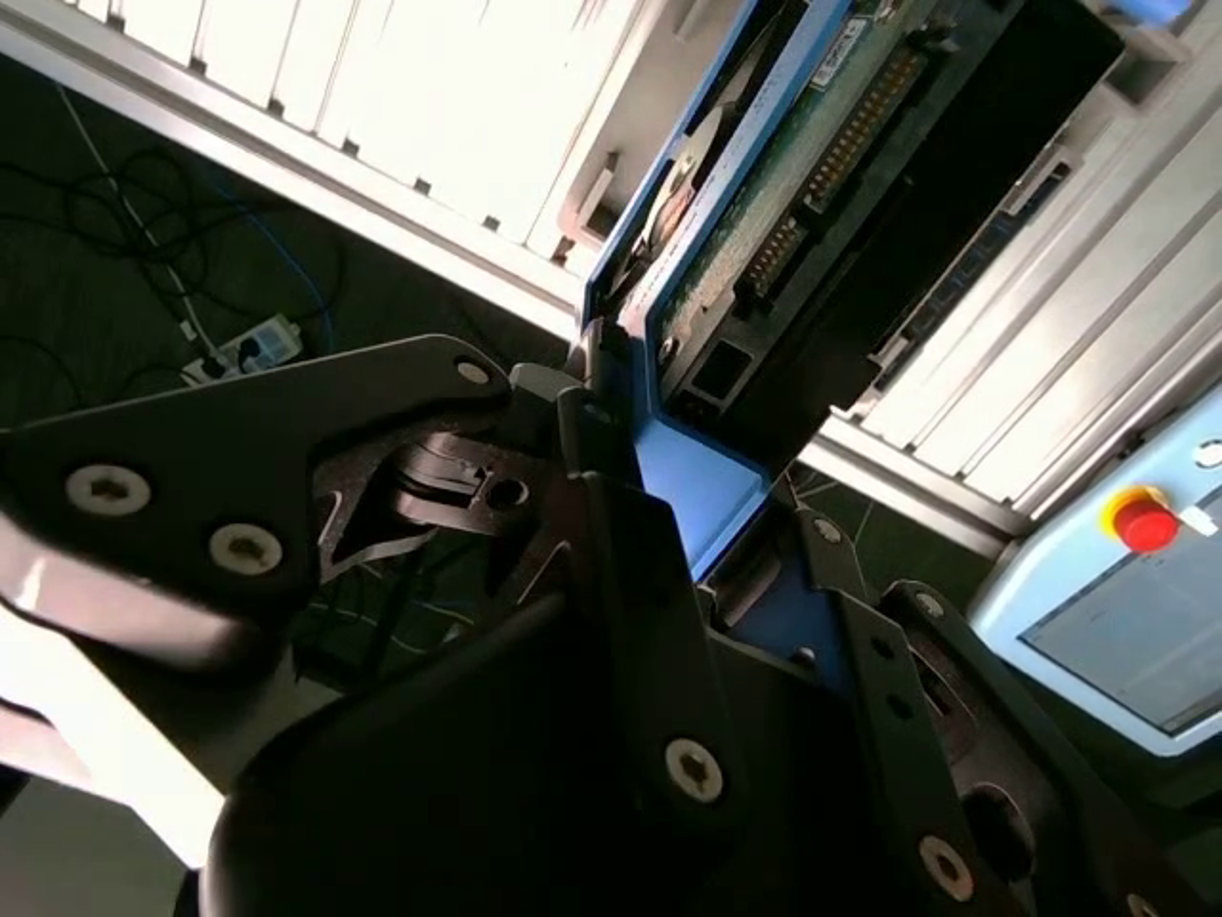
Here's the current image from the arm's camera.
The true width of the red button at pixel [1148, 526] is 3.0 cm.
